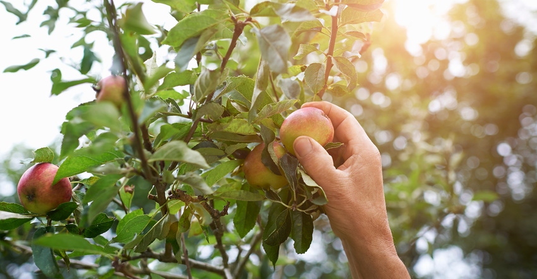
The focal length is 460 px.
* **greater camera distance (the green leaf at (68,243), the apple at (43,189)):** apple
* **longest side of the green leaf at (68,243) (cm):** 7.1
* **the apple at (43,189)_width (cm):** 6.5
